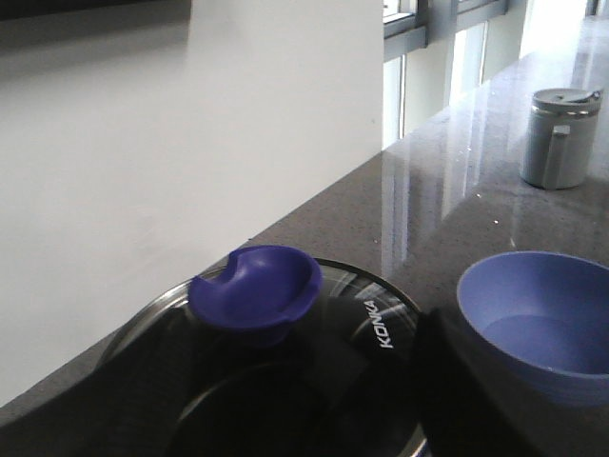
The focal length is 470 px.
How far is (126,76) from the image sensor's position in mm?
416

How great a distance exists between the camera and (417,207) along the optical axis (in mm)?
645

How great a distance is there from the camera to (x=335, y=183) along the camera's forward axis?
0.728 meters

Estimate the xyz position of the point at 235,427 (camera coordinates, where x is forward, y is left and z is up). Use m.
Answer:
(0.194, 0.029, -0.090)

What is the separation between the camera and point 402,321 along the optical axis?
0.238 meters

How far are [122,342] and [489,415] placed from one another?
21.8cm

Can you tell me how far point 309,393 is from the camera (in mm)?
203

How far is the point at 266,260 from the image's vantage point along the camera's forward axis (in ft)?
0.778

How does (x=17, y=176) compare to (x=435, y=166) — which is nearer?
(x=17, y=176)

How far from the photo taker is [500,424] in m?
0.070

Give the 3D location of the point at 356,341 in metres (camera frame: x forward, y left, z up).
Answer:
(0.227, -0.025, -0.064)

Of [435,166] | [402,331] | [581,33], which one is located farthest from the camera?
[581,33]

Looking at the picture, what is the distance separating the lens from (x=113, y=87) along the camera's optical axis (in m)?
0.409

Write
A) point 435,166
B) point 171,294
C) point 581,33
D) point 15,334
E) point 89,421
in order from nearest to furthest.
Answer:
point 89,421, point 171,294, point 15,334, point 435,166, point 581,33

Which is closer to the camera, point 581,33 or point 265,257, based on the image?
point 265,257

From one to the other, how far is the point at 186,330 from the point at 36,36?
341 millimetres

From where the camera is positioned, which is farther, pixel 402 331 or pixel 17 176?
pixel 17 176

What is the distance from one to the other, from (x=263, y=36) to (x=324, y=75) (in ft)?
0.438

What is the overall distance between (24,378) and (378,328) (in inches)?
13.41

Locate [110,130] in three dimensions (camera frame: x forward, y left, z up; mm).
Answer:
(416, 171, 69)

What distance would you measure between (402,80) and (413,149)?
0.902 metres

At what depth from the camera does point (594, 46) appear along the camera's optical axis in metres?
1.413

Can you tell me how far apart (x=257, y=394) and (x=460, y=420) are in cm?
13.7
